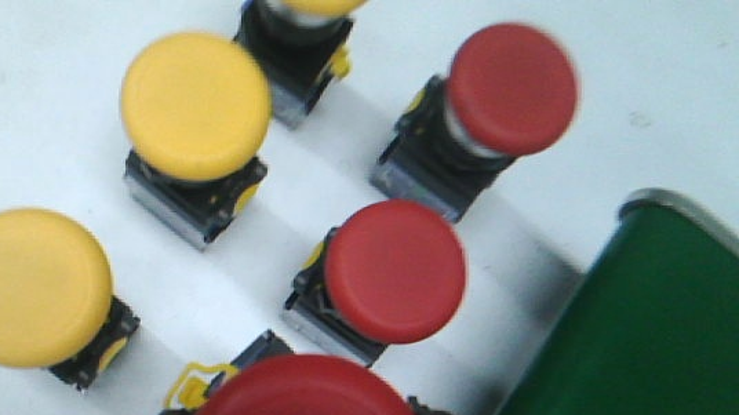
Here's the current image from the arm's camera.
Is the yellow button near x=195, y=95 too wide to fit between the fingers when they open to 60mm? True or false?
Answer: False
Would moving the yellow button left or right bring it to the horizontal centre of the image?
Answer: Right
